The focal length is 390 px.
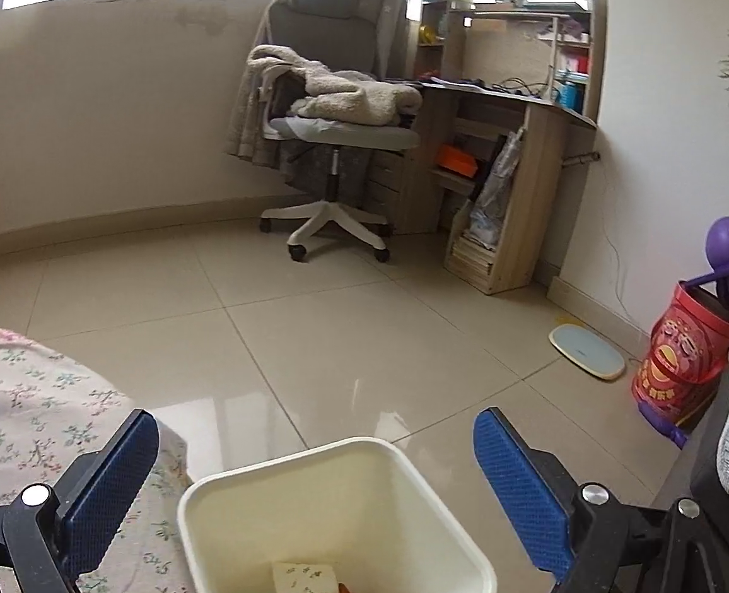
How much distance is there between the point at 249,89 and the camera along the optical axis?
135.4 cm

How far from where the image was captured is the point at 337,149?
145.1cm

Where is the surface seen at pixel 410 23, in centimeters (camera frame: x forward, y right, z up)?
(166.4, 28.6, 141.9)

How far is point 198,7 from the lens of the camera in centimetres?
115.5

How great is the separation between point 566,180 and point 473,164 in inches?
16.09

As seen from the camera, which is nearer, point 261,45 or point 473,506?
point 473,506

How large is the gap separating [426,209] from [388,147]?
580mm

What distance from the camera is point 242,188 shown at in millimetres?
1659

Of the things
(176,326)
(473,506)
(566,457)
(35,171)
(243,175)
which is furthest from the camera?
(243,175)

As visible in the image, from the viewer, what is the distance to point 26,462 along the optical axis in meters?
0.245

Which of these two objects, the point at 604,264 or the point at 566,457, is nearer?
the point at 566,457

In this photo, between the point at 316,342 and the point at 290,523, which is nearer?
the point at 290,523

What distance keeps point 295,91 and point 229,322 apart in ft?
2.927

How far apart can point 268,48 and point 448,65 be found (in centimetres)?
91.8

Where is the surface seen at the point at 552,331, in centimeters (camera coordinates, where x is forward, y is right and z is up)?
(118.1, 62.4, -11.0)

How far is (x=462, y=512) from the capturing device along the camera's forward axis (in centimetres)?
58.8

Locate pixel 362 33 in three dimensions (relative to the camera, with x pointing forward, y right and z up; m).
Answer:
(1.450, 0.028, 1.170)

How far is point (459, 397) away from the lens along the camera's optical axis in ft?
2.830

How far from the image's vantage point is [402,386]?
2.859 feet

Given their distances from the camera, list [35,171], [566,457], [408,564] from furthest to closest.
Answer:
[35,171]
[566,457]
[408,564]

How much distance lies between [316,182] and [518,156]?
918 millimetres

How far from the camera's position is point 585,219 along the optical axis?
1.250 meters

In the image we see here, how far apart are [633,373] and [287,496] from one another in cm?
120.1
